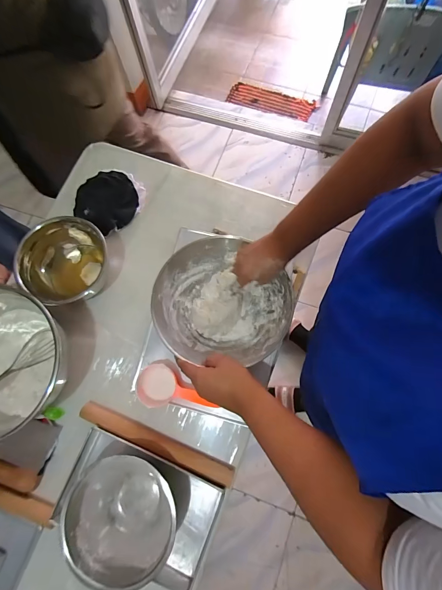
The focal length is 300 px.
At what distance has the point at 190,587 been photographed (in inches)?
18.83

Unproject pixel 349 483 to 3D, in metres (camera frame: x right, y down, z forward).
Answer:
(0.136, 0.199, 0.321)

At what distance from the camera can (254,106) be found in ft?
6.095

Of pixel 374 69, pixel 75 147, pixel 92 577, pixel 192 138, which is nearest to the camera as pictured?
pixel 92 577

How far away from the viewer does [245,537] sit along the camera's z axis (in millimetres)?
1149

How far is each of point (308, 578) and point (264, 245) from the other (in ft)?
4.335

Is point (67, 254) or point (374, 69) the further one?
point (374, 69)

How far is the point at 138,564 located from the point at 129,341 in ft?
1.184

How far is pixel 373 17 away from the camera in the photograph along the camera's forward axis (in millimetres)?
1032

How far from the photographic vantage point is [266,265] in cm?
48.0

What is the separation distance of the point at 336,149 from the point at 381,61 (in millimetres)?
378

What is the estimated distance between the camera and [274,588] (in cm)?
110.8

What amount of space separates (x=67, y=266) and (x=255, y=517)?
1123 mm

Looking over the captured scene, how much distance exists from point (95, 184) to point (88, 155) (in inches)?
4.21

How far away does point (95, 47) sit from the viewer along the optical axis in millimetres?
743

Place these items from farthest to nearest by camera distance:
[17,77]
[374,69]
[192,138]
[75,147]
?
[192,138] → [374,69] → [75,147] → [17,77]

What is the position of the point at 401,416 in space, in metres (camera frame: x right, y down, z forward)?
(0.124, 0.083, 0.208)

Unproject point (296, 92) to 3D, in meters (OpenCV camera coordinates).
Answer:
(0.463, -1.243, 1.866)

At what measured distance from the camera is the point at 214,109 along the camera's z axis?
5.383 feet

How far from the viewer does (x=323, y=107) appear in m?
1.752

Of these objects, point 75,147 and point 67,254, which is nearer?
point 67,254

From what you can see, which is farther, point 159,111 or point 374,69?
point 159,111

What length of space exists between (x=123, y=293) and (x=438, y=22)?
1387mm
